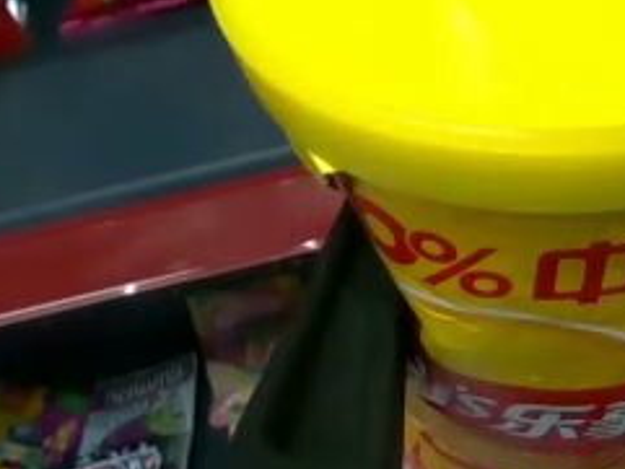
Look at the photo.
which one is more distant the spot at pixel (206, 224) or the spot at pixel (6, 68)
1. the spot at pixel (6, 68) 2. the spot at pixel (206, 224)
1
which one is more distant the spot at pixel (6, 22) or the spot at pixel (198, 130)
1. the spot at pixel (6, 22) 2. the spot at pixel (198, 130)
1
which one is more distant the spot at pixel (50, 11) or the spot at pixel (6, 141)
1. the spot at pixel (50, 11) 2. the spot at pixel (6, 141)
1
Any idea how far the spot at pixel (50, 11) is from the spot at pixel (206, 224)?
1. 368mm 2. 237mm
2
